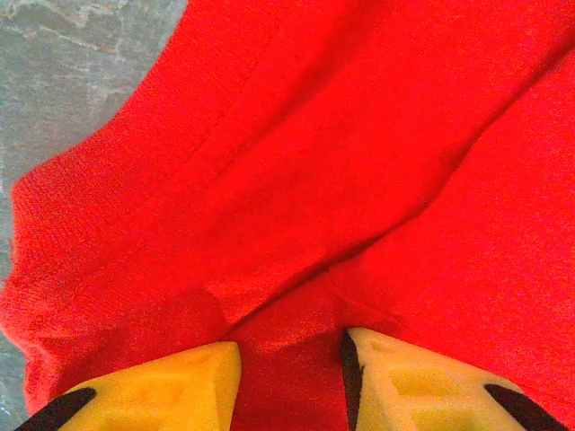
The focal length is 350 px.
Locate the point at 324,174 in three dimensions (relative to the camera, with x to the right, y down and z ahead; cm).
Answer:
(1.0, -1.0, 8.3)

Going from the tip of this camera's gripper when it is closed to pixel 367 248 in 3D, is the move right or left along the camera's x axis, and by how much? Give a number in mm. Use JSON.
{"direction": "right", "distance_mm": 20}

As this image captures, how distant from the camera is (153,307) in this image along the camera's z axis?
0.293ft

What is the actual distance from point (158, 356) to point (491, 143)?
0.100 metres

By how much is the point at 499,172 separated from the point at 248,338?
74 millimetres

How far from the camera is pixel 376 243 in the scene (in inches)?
3.45

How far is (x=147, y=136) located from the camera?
8.2cm

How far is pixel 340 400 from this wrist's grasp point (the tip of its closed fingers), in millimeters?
21

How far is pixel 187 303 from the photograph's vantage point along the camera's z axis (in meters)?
0.090

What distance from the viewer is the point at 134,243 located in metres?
0.086

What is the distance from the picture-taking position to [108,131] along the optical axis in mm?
81

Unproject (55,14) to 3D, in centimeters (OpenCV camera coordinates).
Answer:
(-4.9, -4.4, 7.6)

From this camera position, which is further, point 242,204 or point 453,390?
point 242,204

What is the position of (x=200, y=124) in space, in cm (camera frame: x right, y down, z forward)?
(-1.9, -2.1, 8.2)

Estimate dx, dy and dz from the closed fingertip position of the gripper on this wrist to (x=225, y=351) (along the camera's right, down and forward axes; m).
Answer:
(-0.015, -0.003, -0.012)

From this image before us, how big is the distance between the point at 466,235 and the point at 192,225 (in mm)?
67

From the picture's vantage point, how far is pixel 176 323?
91 mm

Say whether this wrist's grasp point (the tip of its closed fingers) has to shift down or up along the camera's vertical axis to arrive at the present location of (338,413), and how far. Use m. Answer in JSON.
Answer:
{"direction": "down", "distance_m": 0.020}

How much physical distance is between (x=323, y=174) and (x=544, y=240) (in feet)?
0.191

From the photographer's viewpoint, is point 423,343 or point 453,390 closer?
point 453,390

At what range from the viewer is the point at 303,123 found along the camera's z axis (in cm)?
8.3

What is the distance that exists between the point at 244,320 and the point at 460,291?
5.5 cm

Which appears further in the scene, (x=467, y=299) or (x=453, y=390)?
(x=467, y=299)

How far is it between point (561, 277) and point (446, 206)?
38 mm

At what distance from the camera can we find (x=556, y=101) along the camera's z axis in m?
0.084
